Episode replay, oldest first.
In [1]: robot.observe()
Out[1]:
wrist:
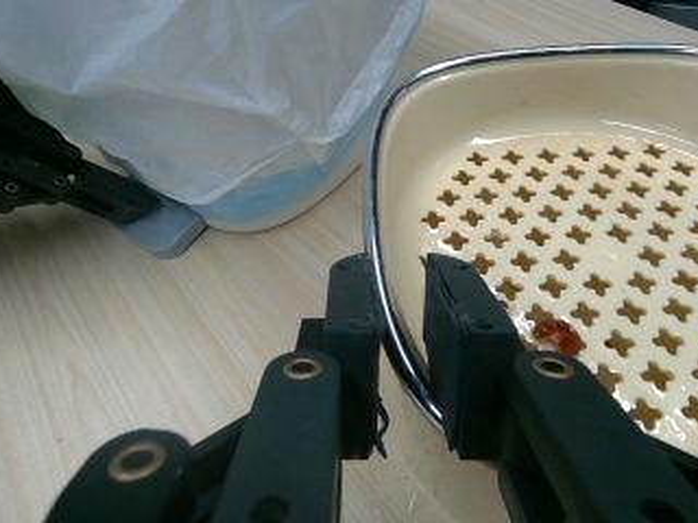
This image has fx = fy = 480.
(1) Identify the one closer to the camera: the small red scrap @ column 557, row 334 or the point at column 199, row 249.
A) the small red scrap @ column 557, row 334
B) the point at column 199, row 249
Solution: A
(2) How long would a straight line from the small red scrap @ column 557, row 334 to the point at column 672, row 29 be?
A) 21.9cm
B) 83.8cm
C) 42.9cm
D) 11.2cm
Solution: C
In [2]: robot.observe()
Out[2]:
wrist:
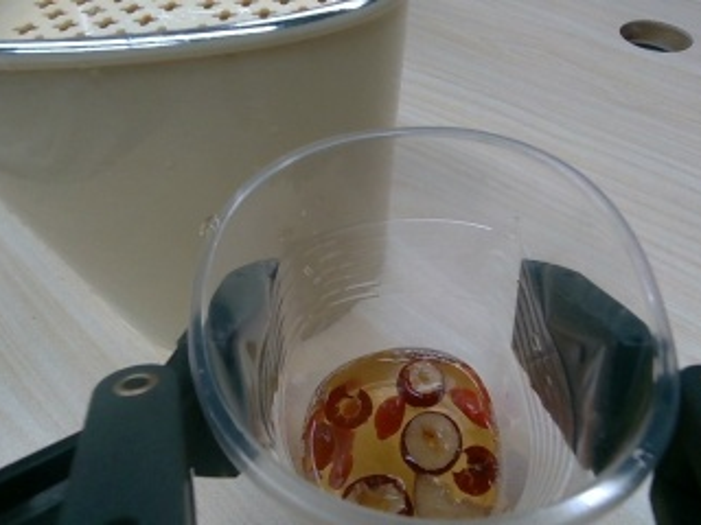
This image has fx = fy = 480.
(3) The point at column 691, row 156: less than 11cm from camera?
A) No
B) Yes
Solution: A
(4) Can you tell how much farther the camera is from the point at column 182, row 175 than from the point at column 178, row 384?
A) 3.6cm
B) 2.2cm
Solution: A
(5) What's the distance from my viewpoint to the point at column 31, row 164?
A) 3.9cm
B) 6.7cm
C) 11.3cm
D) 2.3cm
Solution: C
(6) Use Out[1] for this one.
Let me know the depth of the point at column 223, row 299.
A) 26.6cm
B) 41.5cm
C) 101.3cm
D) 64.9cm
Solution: A
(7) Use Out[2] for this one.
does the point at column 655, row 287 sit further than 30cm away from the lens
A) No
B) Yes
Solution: A
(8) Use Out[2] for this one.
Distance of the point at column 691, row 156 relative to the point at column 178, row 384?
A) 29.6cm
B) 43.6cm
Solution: A
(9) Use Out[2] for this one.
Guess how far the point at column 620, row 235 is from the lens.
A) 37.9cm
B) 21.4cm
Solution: B
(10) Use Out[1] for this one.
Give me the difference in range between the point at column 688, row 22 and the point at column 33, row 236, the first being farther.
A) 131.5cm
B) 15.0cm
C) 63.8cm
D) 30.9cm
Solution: A
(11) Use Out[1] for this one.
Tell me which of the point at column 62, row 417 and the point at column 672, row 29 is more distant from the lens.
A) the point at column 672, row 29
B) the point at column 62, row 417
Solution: A
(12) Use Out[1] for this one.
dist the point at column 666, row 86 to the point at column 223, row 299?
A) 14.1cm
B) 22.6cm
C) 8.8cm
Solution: B
